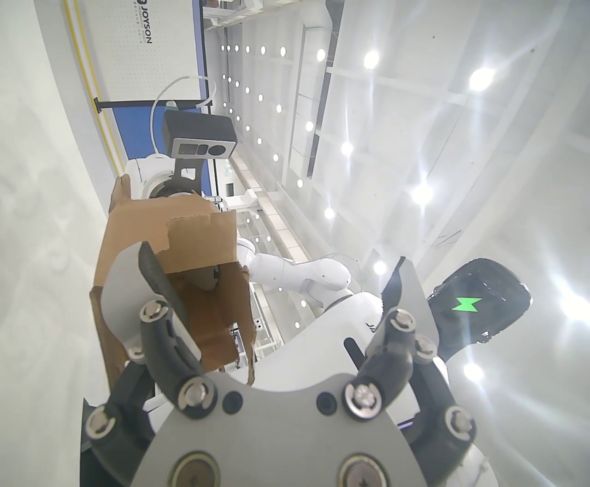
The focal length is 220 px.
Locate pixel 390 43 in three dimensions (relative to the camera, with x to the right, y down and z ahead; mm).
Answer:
(1907, -3577, 3613)

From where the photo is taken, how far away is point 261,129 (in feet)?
23.494

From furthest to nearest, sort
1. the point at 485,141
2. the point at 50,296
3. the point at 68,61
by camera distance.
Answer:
the point at 485,141 > the point at 68,61 > the point at 50,296

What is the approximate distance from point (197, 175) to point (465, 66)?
4.671m

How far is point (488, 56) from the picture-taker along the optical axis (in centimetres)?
271.5

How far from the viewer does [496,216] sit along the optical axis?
10.112ft

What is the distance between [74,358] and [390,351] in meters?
0.433

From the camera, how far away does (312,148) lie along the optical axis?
5801 millimetres

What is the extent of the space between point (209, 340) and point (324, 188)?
5.989 metres

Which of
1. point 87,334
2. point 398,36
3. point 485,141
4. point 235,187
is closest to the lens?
point 87,334

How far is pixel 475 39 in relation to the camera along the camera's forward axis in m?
2.741

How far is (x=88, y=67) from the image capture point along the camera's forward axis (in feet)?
6.228

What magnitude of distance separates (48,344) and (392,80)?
17.200 ft

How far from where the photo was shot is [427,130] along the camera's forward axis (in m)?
3.616

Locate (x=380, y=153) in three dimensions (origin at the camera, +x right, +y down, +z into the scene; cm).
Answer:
(198.9, -191.2, 439.9)

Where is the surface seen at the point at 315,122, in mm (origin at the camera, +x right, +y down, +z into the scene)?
(853, -3121, 5443)

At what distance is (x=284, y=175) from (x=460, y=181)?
178.68 inches

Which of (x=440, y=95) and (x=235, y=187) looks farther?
(x=235, y=187)

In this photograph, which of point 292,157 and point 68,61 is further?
point 292,157

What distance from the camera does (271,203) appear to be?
7486 millimetres

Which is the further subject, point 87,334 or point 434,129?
point 434,129

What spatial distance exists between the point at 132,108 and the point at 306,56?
4635 mm

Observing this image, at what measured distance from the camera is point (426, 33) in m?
3.168
